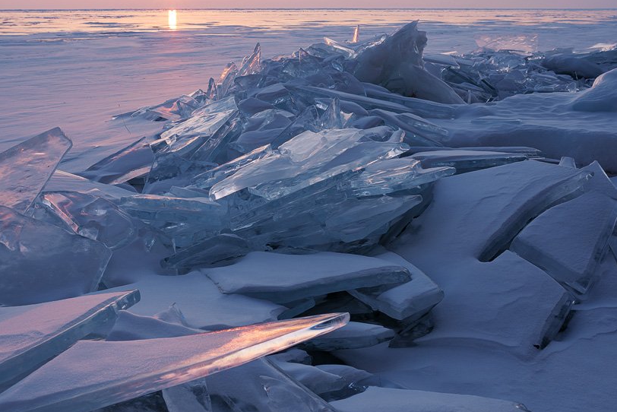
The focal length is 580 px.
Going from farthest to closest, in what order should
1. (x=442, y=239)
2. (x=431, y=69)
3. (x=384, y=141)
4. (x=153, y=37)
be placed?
(x=153, y=37) > (x=431, y=69) > (x=384, y=141) > (x=442, y=239)

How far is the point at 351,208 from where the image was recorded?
203 cm

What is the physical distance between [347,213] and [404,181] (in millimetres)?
252

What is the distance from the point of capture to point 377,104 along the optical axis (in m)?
3.79

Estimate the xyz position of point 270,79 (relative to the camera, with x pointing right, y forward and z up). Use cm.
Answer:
(-28, 426, 93)

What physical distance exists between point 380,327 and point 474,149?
1.56m

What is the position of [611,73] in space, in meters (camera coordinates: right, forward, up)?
(2.15, 4.21, 0.94)

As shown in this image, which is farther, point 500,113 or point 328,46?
point 328,46

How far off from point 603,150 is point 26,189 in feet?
9.14

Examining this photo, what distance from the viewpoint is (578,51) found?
7352 mm

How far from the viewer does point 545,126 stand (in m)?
3.32

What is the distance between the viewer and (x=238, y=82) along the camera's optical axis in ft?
14.2

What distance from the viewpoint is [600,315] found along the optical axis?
5.47 ft

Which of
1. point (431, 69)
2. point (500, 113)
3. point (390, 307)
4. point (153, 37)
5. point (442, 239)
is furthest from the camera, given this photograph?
point (153, 37)

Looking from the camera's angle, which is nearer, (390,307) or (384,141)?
(390,307)

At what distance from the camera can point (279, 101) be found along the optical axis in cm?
371

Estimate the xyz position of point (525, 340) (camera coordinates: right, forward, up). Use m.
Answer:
(0.57, 1.55, -0.36)

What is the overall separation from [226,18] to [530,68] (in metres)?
28.9

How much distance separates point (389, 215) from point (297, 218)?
12.6 inches

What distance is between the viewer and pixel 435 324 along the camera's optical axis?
1.69m

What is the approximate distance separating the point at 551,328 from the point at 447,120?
93.3 inches

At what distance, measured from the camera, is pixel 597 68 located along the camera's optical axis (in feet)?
21.6

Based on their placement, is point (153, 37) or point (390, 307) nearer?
point (390, 307)
